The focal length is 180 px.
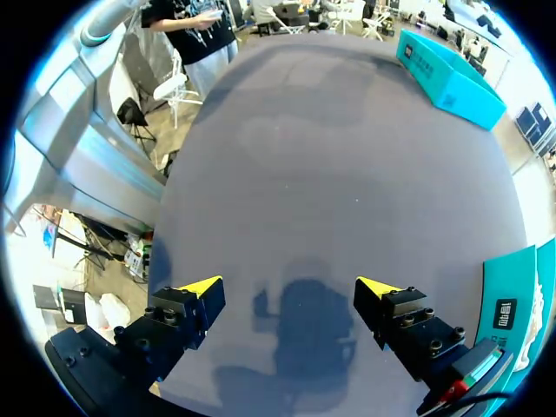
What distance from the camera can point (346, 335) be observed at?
201mm

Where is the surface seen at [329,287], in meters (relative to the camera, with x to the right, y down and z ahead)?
(0.053, 0.099, 0.227)

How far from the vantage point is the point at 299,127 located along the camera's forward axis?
320mm

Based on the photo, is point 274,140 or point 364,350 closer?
point 364,350

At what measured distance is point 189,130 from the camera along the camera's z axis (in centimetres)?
36.1

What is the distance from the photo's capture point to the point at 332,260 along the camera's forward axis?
23.8 centimetres

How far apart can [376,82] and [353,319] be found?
0.537 m

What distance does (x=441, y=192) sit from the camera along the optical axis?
0.247 metres

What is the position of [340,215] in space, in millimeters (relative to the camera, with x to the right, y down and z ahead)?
(73, 3, 257)

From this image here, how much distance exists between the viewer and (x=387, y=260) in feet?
0.747

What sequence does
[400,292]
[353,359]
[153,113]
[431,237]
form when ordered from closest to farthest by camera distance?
[400,292] → [353,359] → [431,237] → [153,113]

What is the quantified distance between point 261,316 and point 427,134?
1.548 feet

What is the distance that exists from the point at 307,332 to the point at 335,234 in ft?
0.467

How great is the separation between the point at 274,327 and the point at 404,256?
0.689 ft

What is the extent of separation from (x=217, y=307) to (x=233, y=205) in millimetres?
196

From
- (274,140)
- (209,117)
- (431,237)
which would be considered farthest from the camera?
(209,117)

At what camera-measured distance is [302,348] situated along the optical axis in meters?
0.202

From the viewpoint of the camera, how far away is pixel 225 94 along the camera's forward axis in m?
0.395

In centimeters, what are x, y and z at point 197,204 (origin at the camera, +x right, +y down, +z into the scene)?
(-16.1, -1.6, 29.0)

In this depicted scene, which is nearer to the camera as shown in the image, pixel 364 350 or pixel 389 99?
pixel 364 350

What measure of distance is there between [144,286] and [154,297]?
3.679 feet

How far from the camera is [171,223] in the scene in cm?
28.5

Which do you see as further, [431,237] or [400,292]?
[431,237]
